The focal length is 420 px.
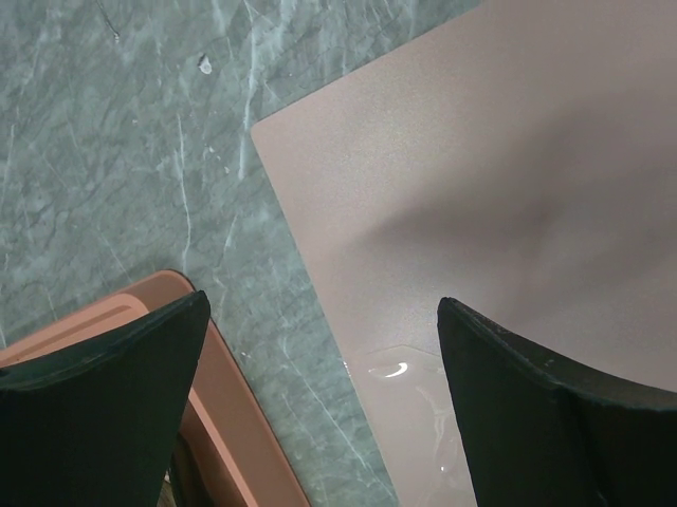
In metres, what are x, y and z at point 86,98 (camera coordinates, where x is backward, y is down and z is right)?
(-0.275, -0.106, -0.169)

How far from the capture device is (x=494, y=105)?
0.194 m

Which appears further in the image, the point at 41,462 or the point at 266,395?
the point at 266,395

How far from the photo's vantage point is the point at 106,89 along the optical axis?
10.55 inches

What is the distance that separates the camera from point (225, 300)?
272 millimetres

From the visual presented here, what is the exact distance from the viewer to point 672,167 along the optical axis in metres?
0.176

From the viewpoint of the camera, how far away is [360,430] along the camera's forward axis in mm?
259

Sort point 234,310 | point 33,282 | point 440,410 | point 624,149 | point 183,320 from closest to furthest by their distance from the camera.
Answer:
point 183,320 → point 624,149 → point 440,410 → point 234,310 → point 33,282

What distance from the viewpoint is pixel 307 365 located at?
26.2cm

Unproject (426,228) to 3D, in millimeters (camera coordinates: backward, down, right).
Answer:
(-217, -14, 47)

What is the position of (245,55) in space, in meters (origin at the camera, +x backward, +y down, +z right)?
(-0.230, -0.113, -0.051)

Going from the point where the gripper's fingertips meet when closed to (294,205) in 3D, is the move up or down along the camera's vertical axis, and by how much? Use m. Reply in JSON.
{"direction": "up", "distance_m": 0.047}

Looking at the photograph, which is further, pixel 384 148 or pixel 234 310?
pixel 234 310

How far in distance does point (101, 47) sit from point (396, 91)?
196mm

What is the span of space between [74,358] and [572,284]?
0.204 m

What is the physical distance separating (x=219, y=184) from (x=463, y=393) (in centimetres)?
19.3

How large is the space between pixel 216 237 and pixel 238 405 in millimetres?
111

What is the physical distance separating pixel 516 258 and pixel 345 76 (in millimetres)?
127

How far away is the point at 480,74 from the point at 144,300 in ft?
0.729

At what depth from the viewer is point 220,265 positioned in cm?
26.7

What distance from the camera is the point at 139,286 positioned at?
259 mm

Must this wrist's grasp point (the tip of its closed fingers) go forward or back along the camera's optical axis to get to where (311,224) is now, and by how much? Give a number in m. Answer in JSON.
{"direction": "forward", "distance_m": 0.090}

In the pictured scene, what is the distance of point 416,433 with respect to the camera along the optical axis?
24.6 cm

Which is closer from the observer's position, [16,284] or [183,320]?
[183,320]

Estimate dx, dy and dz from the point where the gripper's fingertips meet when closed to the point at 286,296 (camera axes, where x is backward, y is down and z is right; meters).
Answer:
(-0.106, 0.007, -0.025)

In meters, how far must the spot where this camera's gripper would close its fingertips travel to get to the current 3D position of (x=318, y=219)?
0.096

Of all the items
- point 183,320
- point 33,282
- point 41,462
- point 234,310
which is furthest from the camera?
point 33,282
